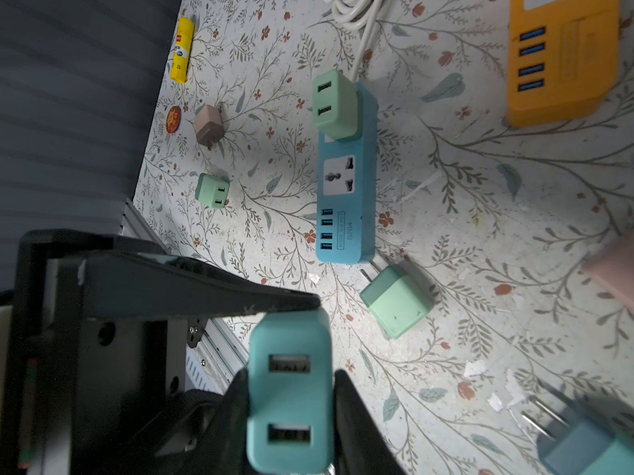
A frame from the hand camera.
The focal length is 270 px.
Q: Find the difference in distance from the camera, point column 187, row 438 versus the teal plug at column 288, row 413.
Options: 68 mm | 34 mm
A: 34 mm
Q: Estimate how far the teal plug at column 288, row 413 lies from point column 562, row 343 in the physical scene.
Options: 208 mm | 100 mm | 434 mm
A: 208 mm
Q: Work out how far point column 537, row 302 is from point column 187, row 438.
Options: 2273 mm | 1060 mm | 231 mm | 494 mm
A: 231 mm
